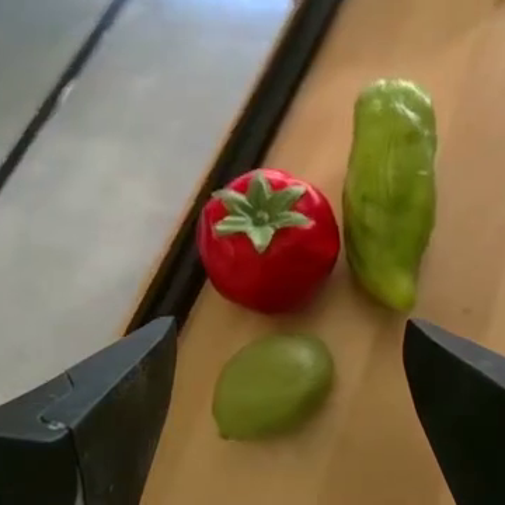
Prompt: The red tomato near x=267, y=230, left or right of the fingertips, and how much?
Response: Left 0.005 m.

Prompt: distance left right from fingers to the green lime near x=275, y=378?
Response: Left 0.001 m.

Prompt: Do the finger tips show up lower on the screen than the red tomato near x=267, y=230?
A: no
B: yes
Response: B

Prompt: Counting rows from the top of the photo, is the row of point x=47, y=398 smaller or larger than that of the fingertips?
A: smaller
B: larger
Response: B

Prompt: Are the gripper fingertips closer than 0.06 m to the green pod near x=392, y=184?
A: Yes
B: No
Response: B

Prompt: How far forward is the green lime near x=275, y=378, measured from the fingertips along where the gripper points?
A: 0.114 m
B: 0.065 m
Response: B

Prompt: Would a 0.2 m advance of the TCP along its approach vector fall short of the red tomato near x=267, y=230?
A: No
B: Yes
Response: A

